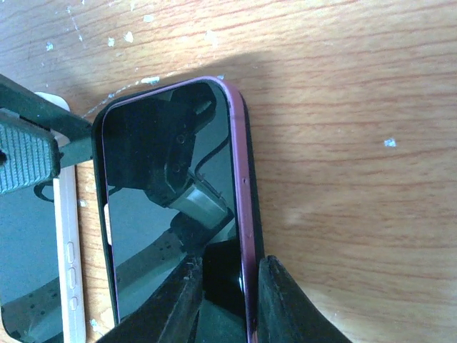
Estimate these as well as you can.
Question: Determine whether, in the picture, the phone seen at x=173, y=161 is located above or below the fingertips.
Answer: Above.

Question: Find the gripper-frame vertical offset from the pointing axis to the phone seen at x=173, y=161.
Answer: Up by 2.9 cm.

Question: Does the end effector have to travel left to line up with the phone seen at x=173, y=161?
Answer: Yes.

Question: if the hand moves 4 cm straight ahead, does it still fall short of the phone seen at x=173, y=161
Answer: No.

